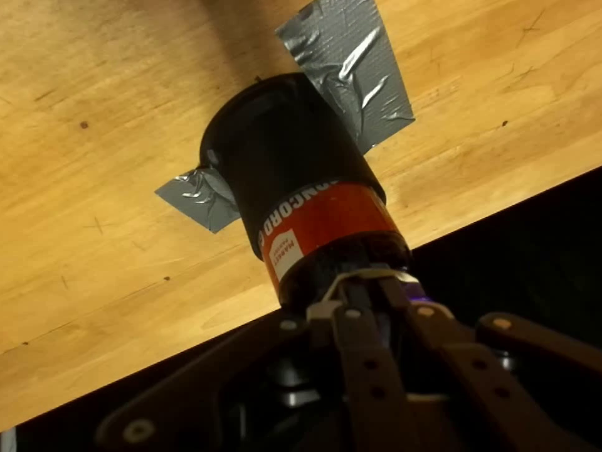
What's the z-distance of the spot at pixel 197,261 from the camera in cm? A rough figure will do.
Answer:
37 cm
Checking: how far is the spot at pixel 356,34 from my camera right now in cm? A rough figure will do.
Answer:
25 cm
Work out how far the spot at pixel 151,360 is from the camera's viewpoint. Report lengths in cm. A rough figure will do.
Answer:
49 cm
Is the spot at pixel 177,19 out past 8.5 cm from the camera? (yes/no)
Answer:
yes
